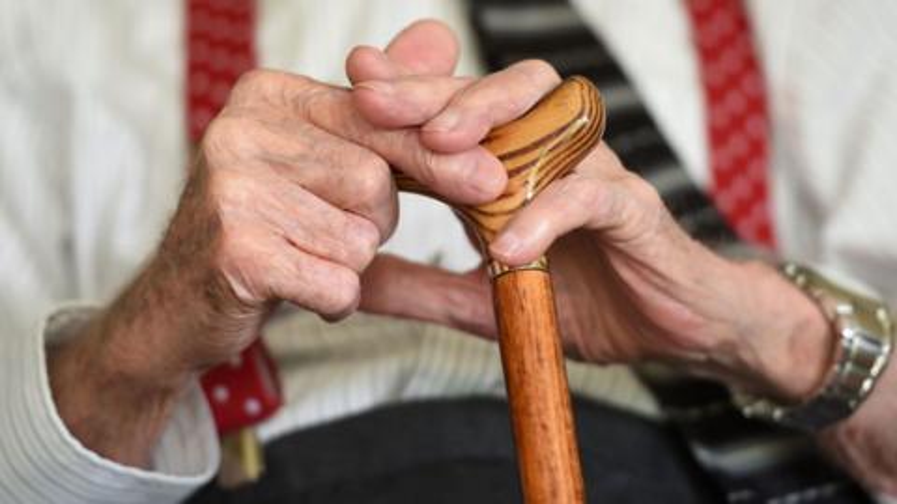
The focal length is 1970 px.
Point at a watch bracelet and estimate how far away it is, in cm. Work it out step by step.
Location: (847, 361)
Endpoints: (802, 428), (862, 295)
Size in the image = √((862 − 802)² + (428 − 295)²) = 146 px
Actual size ≈ 5.3 cm
Depth = focal length × actual size ÷ size in the image = 1970 × 5.3 ÷ 146 = 71.5 cm
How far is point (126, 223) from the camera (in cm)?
79.4
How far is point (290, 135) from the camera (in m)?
0.60
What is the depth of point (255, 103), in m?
0.62
